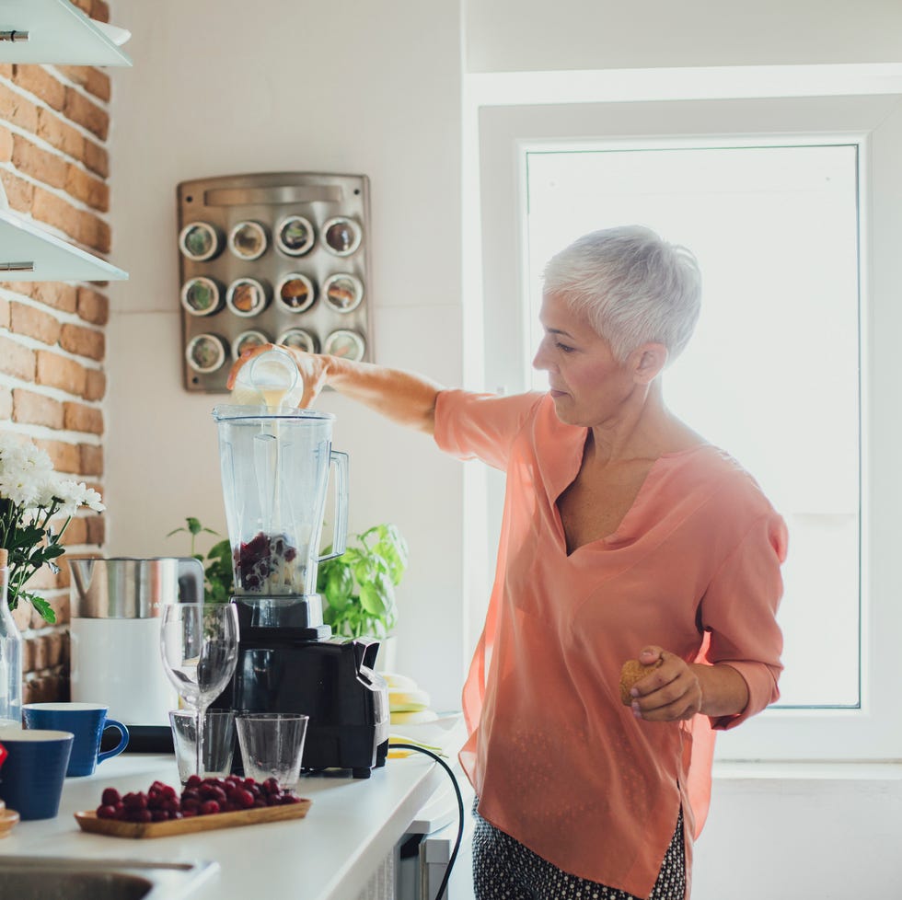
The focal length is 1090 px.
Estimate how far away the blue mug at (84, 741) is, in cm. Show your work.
Opposite edges: (25, 727), (127, 727)
Physical size ≈ 12.3 cm
Size in the image = 127 − 25 = 102 px
Distance = focal length × physical size / size in the image = 1090 × 12.3 / 102 = 131.4 cm
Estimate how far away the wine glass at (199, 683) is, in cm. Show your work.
Opposite edges: (199, 602), (199, 775)
Physical size ≈ 20.1 cm
Size in the image = 775 − 602 = 173 px
Distance = focal length × physical size / size in the image = 1090 × 20.1 / 173 = 126.6 cm
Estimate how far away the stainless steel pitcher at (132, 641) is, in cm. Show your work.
Opposite edges: (135, 557), (135, 726)
Physical size ≈ 26.6 cm
Size in the image = 726 − 557 = 169 px
Distance = focal length × physical size / size in the image = 1090 × 26.6 / 169 = 171.6 cm
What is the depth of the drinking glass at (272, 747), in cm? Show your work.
Opposite edges: (290, 714), (290, 790)
Physical size ≈ 8.6 cm
Size in the image = 790 − 714 = 76 px
Distance = focal length × physical size / size in the image = 1090 × 8.6 / 76 = 123.3 cm
